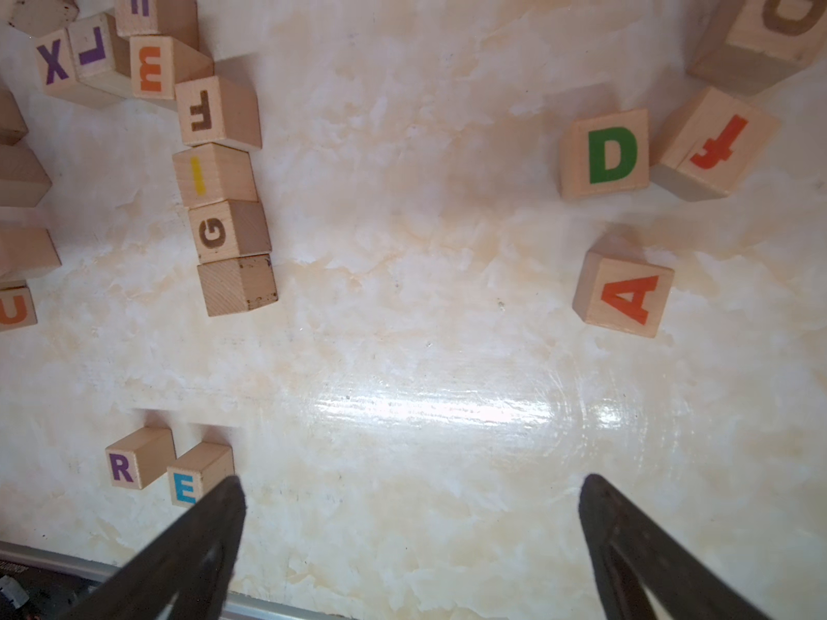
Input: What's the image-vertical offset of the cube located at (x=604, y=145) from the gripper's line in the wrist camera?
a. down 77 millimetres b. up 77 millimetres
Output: b
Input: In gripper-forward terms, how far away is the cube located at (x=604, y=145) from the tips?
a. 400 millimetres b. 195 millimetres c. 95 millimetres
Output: c
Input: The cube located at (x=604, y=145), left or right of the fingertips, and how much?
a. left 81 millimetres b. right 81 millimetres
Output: b
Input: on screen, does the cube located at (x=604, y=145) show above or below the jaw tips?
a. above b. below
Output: a
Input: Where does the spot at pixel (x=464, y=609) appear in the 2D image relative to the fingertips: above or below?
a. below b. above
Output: a
